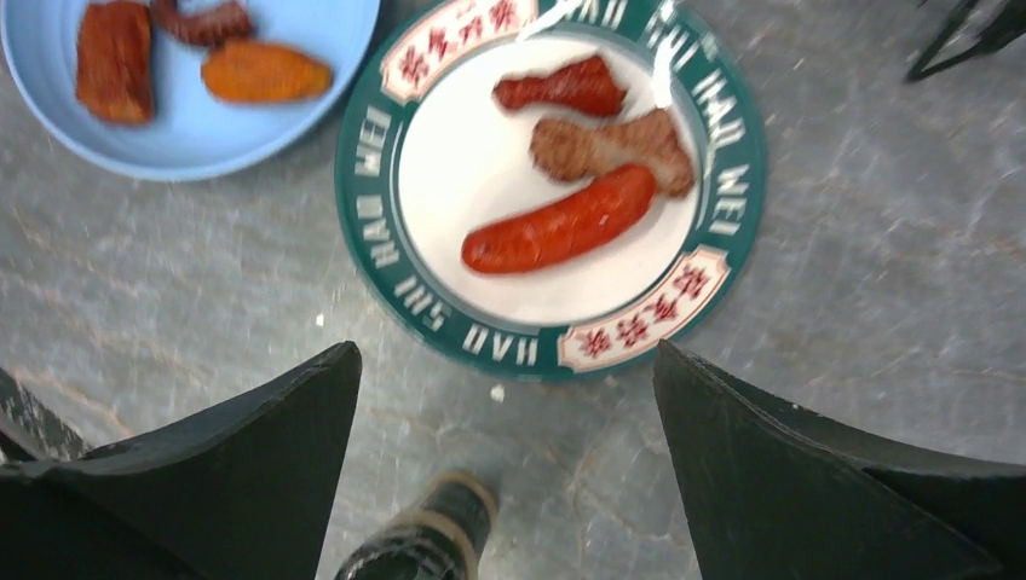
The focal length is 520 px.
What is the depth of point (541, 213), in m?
0.23
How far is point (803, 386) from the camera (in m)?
0.25
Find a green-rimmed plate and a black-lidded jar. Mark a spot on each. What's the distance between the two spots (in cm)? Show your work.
Green-rimmed plate: pixel (436, 174), depth ≈ 26.3 cm
Black-lidded jar: pixel (425, 546), depth ≈ 15.5 cm
Difference in the image plane ≈ 13.6 cm
Depth difference = 26.3 - 15.5 = 10.8 cm
Distance = √(difference in the image plane² + depth difference²) = √(13.6² + 10.8²) = 17.4 cm
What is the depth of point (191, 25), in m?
0.26
